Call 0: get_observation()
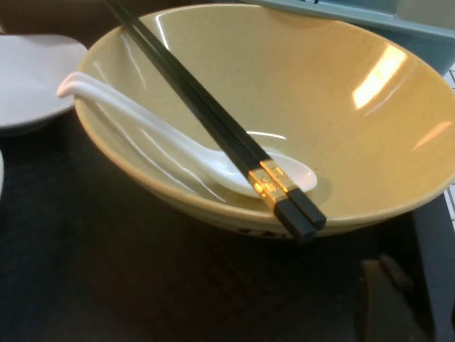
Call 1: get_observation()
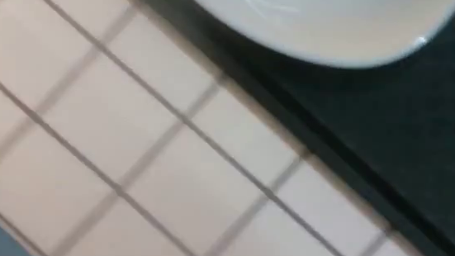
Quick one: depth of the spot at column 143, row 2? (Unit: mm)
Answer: 335 millimeters.
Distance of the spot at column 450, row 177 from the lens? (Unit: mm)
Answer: 303 millimeters.
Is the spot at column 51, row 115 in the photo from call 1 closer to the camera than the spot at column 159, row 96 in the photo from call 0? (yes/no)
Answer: No.
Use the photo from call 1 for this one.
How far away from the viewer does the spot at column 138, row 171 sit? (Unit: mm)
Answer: 334 millimeters.
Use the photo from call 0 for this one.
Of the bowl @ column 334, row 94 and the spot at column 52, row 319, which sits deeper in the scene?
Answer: The bowl @ column 334, row 94.
